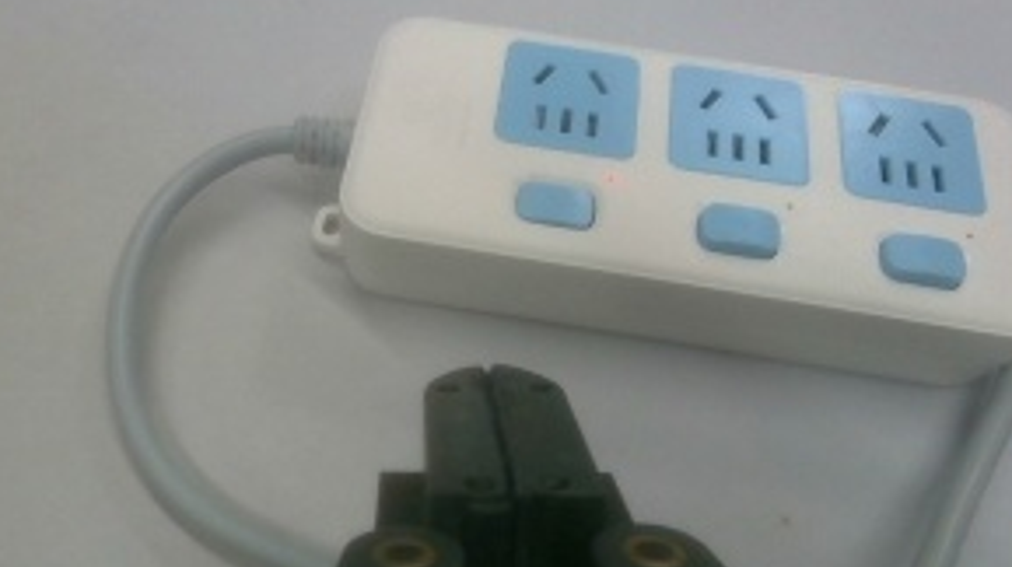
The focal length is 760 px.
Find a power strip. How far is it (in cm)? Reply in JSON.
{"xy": [789, 215], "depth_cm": 17.6}
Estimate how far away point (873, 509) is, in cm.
18.0
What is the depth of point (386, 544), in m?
0.075
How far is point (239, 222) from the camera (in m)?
0.205
